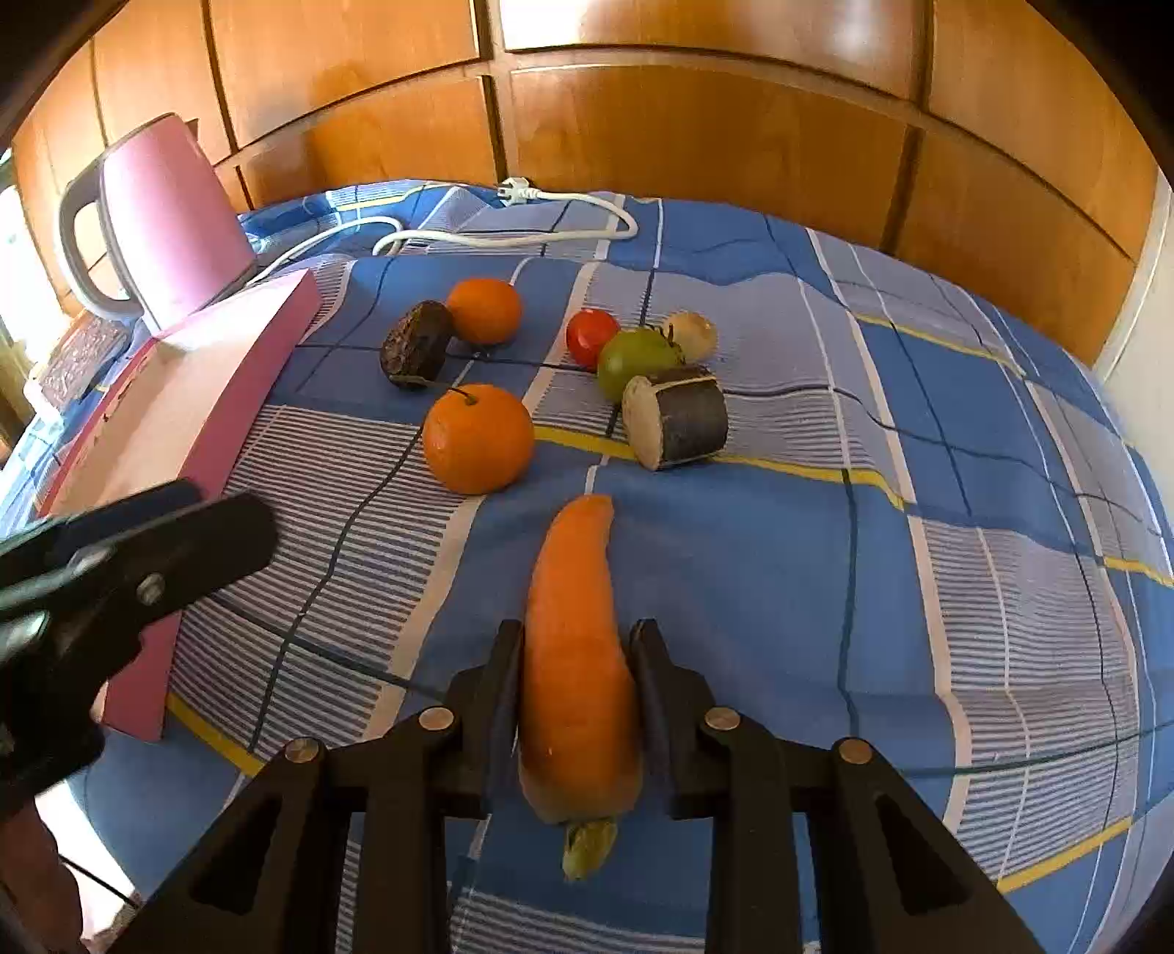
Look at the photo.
To make the dark wrinkled fruit located at (417, 346) as far from the camera as the carrot, which way would the dark wrinkled fruit located at (417, 346) need to move, toward the camera or away from the camera? -> toward the camera
After mirroring the image horizontally, which of the two has the smaller x coordinate, the green fruit located at (635, 357) or the dark wrinkled fruit located at (417, 346)? -> the green fruit
Plotting raw top-origin pixel (x, y) centers on a standard y-up chart, which point sits nearer the chart's bottom, the carrot or the red tomato located at (591, 335)? -> the red tomato
Suppose a leash fixed at the camera lets a toy go as far as the carrot at most. Could the toy get to the green fruit located at (635, 357)? -> no
